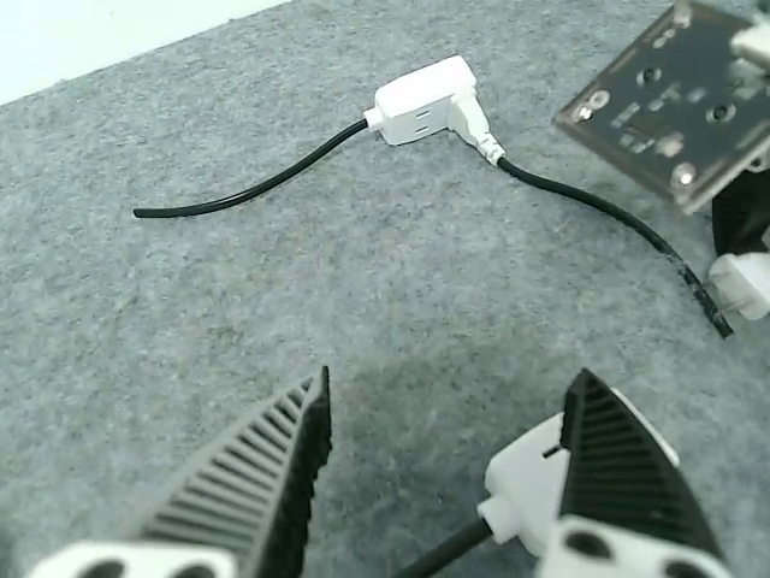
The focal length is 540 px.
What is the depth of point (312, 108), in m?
0.318
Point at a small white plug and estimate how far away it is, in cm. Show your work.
Position in the image: (739, 279)
Edge pixels: (739, 257), (739, 312)
Size in pixels = 312 - 257 = 55 px
True size ~ 2.1 cm
Depth = focal length * true size / size in pixels = 540 * 2.1 / 55 = 20.6 cm
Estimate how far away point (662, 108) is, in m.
0.115
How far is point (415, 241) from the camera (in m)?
0.245
